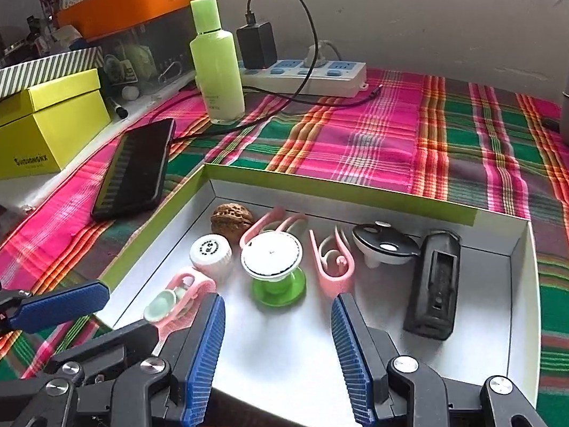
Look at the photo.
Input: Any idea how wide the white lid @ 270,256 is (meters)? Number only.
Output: 0.034
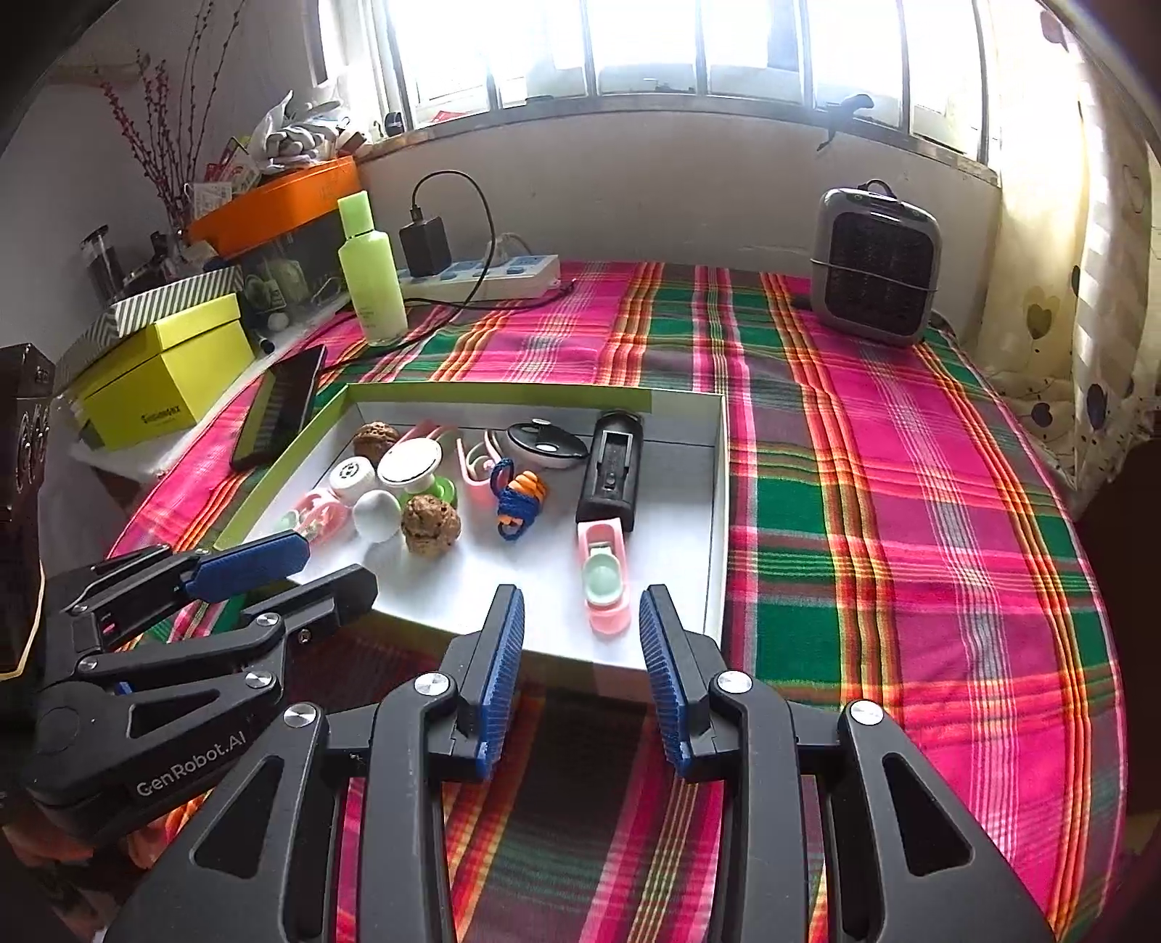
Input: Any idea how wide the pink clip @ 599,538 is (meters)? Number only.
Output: 0.017
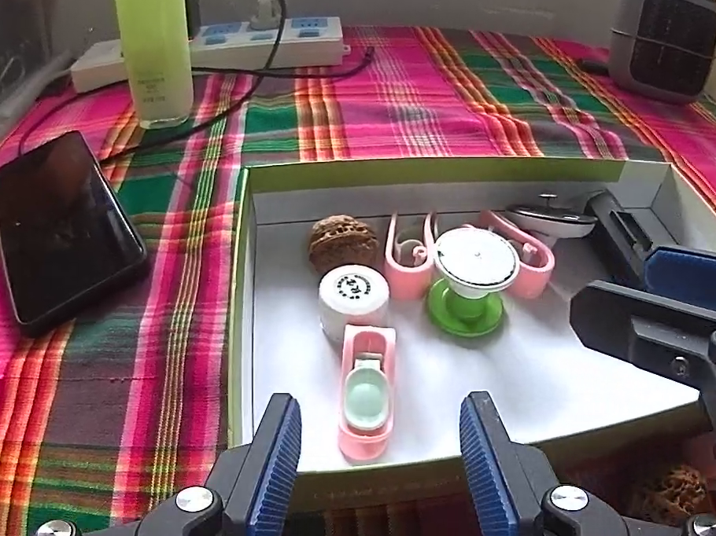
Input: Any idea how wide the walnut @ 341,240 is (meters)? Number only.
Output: 0.029
